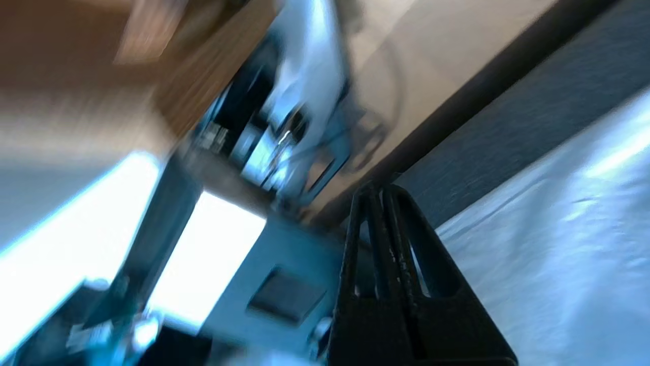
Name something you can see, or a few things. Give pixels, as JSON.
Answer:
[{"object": "white bedsheet", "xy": [559, 229]}]

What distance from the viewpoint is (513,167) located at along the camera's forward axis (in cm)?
48.6

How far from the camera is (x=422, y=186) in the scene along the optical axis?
0.667 m
